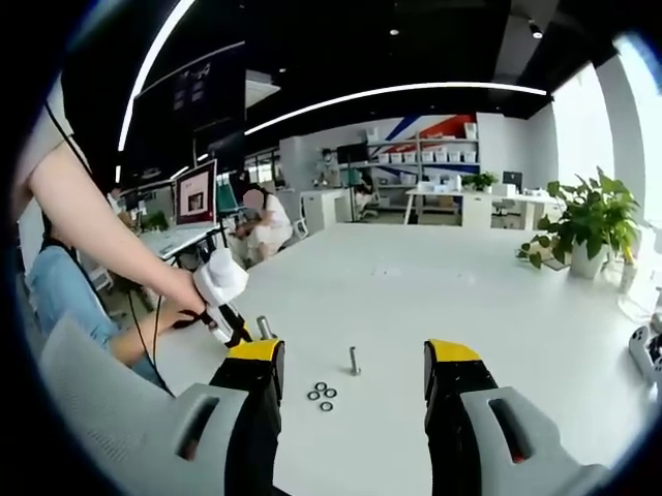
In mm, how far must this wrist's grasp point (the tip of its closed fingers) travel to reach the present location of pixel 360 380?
235

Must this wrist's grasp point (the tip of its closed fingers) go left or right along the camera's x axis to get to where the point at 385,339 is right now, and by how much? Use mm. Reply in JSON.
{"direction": "right", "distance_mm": 58}

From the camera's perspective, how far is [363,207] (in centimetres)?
480.5

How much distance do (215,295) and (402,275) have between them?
0.506 meters

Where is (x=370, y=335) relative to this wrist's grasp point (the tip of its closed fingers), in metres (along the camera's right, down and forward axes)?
(0.032, 0.122, 0.276)

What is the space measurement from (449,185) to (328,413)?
134.70 inches

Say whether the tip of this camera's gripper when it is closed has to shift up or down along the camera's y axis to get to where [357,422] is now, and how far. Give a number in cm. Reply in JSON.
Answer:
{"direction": "down", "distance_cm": 18.5}

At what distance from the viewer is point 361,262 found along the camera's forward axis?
29.81 inches

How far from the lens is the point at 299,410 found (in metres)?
0.245

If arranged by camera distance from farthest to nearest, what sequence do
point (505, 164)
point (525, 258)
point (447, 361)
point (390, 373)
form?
point (505, 164)
point (525, 258)
point (390, 373)
point (447, 361)

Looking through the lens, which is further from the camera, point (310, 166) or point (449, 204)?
point (310, 166)

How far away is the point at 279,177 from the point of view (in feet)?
20.571

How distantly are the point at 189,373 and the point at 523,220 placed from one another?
4.368 m

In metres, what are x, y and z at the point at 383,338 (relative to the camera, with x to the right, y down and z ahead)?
(0.066, 0.179, 0.390)

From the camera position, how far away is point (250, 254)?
89.97 inches

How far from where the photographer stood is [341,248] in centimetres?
91.6

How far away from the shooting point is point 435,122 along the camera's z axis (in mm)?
4557

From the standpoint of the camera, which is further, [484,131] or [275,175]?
[275,175]

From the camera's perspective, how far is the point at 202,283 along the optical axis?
0.888 feet

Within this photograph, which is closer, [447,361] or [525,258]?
[447,361]

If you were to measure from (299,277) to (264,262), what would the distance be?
23.4cm

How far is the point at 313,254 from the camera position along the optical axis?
2.862 ft

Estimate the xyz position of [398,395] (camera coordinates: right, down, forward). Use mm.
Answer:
(74, 223, 262)

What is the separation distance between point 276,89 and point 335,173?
2.515m

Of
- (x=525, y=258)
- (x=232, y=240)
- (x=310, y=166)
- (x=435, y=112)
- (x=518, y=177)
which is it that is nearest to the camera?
(x=525, y=258)

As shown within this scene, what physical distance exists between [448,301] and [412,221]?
3537 mm

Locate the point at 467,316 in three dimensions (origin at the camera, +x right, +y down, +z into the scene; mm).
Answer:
(257, 156, 409)
